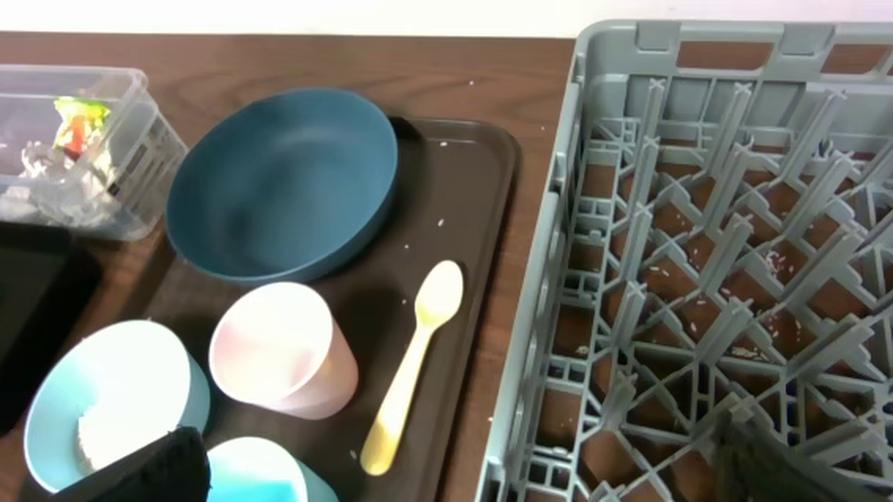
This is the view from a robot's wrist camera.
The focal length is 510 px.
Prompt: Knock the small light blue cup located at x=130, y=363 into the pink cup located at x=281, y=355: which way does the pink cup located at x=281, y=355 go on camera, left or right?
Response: right

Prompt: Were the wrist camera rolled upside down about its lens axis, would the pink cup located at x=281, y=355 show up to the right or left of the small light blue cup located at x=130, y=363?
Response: left

